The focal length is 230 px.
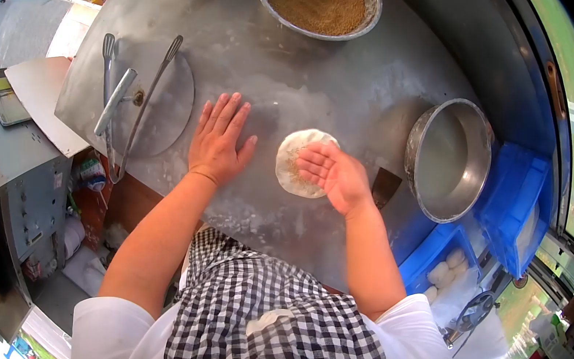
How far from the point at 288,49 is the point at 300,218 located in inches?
13.81

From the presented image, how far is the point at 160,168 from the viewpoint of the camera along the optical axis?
1.362 feet

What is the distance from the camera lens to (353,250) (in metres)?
0.363

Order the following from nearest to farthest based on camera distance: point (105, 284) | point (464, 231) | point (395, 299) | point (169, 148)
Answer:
point (105, 284), point (395, 299), point (169, 148), point (464, 231)

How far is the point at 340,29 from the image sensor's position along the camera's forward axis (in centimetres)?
34.9

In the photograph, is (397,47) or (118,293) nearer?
(118,293)

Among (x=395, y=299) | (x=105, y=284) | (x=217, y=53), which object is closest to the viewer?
(x=105, y=284)

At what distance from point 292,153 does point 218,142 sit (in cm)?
13.9

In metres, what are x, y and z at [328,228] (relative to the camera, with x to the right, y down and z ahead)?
(0.095, 0.111, 0.503)

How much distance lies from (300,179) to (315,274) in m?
0.279

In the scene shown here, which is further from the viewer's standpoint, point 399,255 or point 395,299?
point 399,255

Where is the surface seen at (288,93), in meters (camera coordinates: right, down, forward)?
(0.004, -0.162, 0.401)

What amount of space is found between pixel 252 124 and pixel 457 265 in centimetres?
84.0

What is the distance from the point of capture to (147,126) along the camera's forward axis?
0.379 m

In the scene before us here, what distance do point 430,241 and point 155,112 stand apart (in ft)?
2.477

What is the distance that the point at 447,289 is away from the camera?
636 millimetres

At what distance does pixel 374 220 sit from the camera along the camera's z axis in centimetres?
35.4

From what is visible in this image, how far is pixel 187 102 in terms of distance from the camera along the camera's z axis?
14.77 inches

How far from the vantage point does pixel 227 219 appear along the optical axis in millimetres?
467

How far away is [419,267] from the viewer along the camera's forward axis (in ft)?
1.647

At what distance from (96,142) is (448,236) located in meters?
0.906

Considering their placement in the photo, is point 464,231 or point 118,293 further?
point 464,231

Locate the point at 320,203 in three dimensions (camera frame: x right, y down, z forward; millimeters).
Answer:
(73, 50, 477)
